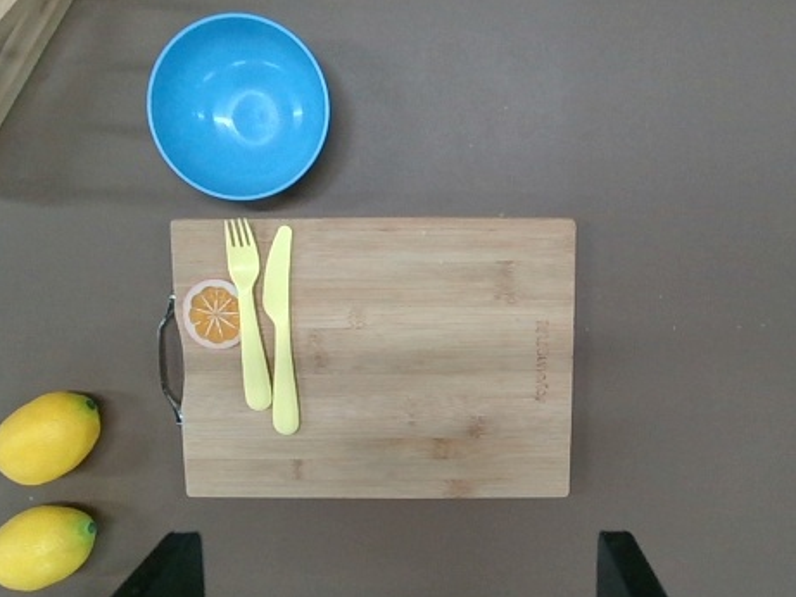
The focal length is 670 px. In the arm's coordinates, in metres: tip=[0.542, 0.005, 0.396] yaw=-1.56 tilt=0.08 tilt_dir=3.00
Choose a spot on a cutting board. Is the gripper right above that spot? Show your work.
Cutting board: at (432, 325)
Going straight down, the gripper lands at: (437, 292)
Error right in the picture ≈ -0.004 m
Error up in the picture ≈ -0.027 m
Picture right, in the arm's axes = (cos(yaw), sin(yaw)) = (cos(-1.56), sin(-1.56)) = (0.011, -1.000)
Picture up, in the arm's axes = (-sin(yaw), cos(yaw)) = (1.000, 0.011)
Move = error right * picture right + error up * picture up = -0.004 * (0.011, -1.000) + (-0.027) * (1.000, 0.011) = (-0.027, 0.004) m
Target = tip + move = (0.542, 0.005) + (-0.027, 0.004) = (0.515, 0.009) m
Distance to move = sqrt((-0.027)^2 + 0.004^2) = 0.027 m
Lined up (within 0.02 m)? 0.027 >= 0.02, so no
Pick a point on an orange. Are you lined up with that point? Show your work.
Orange: at (209, 307)
Going straight down, the gripper lands at: (437, 292)
Error right in the picture ≈ -0.188 m
Error up in the picture ≈ -0.009 m
Picture right, in the arm's axes = (cos(yaw), sin(yaw)) = (cos(-1.56), sin(-1.56)) = (0.011, -1.000)
Picture up, in the arm's axes = (-sin(yaw), cos(yaw)) = (1.000, 0.011)
Move = error right * picture right + error up * picture up = -0.188 * (0.011, -1.000) + (-0.009) * (1.000, 0.011) = (-0.011, 0.188) m
Target = tip + move = (0.542, 0.005) + (-0.011, 0.188) = (0.531, 0.193) m
Distance to move = sqrt((-0.011)^2 + 0.188^2) = 0.188 m
Lined up (within 0.02 m)? 0.188 >= 0.02, so no
